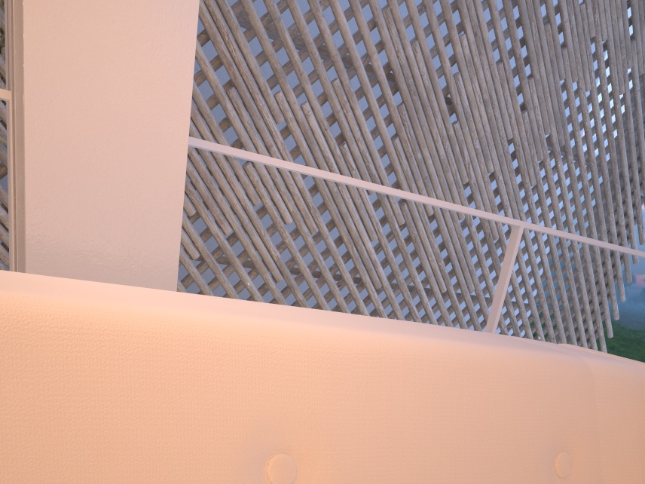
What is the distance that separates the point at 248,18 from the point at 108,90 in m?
1.95

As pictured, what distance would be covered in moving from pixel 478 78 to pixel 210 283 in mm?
1485

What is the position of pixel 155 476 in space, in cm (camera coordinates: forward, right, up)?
(30, -8, -11)

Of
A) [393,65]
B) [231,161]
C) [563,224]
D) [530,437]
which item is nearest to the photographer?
[530,437]

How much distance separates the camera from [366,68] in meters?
2.95

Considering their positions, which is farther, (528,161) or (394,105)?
(528,161)

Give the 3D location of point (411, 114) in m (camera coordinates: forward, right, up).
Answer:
(2.97, 0.36, 0.47)

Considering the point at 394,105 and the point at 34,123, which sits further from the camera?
the point at 394,105

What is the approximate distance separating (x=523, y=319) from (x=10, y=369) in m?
3.57

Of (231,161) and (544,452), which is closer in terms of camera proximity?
(544,452)

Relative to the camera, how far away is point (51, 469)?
27cm

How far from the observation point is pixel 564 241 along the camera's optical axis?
3690 millimetres

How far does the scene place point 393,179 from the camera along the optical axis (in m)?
4.44

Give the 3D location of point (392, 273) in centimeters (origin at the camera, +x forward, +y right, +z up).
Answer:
(309, 33, -14)

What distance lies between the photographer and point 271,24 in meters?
2.68

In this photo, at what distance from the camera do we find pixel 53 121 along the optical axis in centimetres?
64

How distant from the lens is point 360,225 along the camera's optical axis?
286cm

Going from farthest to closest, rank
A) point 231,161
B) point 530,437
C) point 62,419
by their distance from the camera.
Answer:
point 231,161, point 530,437, point 62,419

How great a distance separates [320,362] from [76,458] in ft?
0.48

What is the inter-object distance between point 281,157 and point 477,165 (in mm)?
1043

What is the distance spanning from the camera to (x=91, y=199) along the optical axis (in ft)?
2.16

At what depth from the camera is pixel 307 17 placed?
2714 millimetres

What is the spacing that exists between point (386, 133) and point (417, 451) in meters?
2.57
